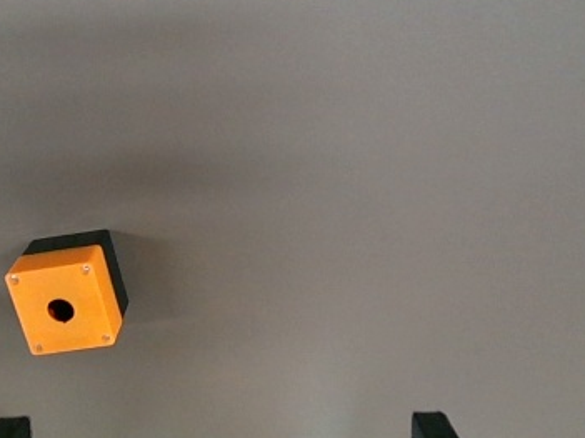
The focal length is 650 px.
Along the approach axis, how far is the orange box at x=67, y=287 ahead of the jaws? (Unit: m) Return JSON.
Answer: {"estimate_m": 0.342}
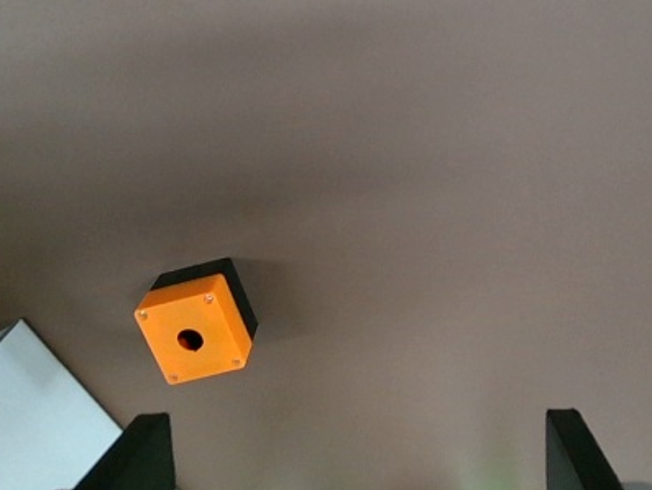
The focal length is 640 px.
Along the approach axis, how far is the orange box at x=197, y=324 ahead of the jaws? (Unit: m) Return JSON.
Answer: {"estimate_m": 0.356}
